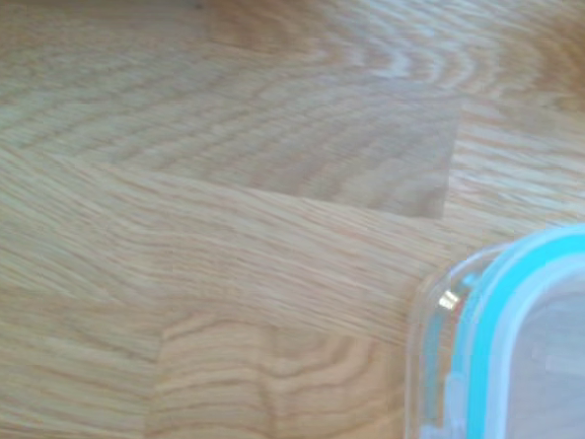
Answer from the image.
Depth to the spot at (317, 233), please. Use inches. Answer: 9.0 inches
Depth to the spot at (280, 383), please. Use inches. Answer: 9.1 inches
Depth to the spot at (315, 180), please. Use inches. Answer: 9.0 inches
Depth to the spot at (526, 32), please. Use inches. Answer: 9.2 inches
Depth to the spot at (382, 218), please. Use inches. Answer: 9.1 inches
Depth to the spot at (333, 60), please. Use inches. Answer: 8.9 inches
